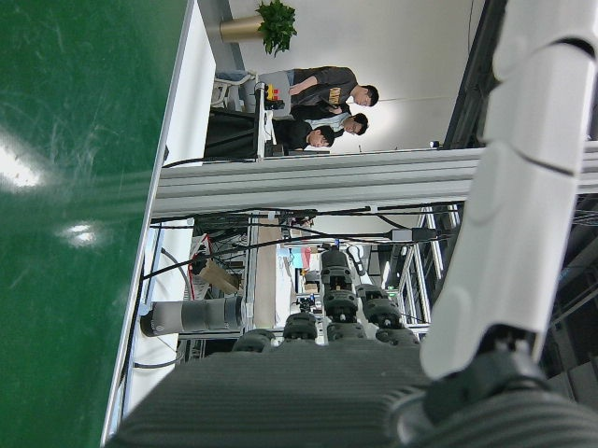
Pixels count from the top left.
how far behind the point at (302, 366), depth-wise, is the point at (39, 290)?
12.9 cm
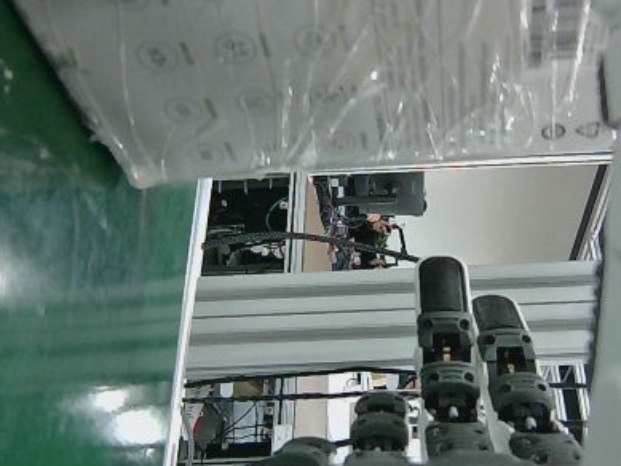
how far behind the point at (530, 385), depth-wise, is the point at (264, 350)?
26.6 cm
